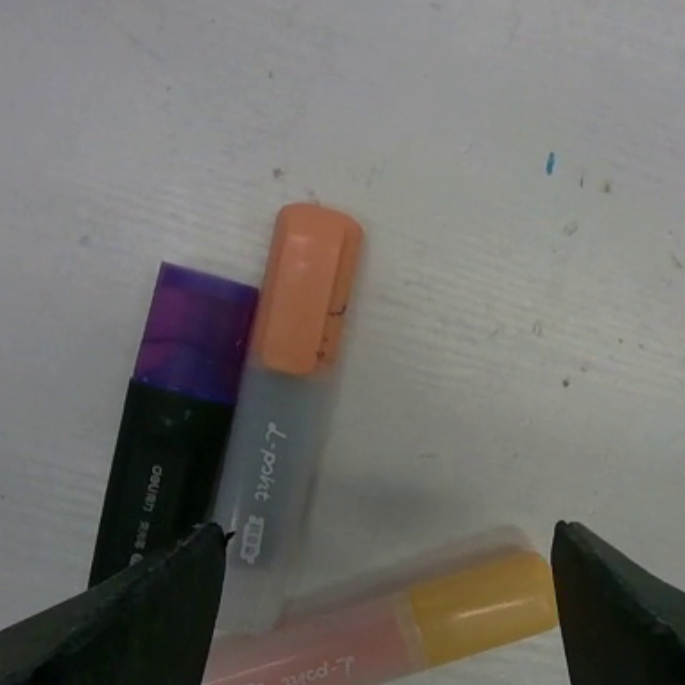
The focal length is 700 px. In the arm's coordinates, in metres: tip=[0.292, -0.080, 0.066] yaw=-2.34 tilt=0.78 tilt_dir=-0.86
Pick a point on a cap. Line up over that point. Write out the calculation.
Cap: at (192, 354)
Where the gripper would land: (387, 493)
Offset right in the image ≈ -0.052 m
Offset up in the image ≈ 0.040 m
Image right, in the arm's axes = (cos(yaw), sin(yaw)) = (cos(-2.34), sin(-2.34)) = (-0.696, -0.718)
Image up, in the arm's axes = (-sin(yaw), cos(yaw)) = (0.718, -0.696)
Move = offset right * image right + offset up * image up = -0.052 * (-0.696, -0.718) + 0.040 * (0.718, -0.696) = (0.065, 0.009) m
Goal = tip + move = (0.292, -0.080) + (0.065, 0.009) = (0.357, -0.071) m
Distance to move = sqrt(0.065^2 + 0.009^2) = 0.066 m
Lined up before moving (within 0.02 m)? 0.066 >= 0.02, so no
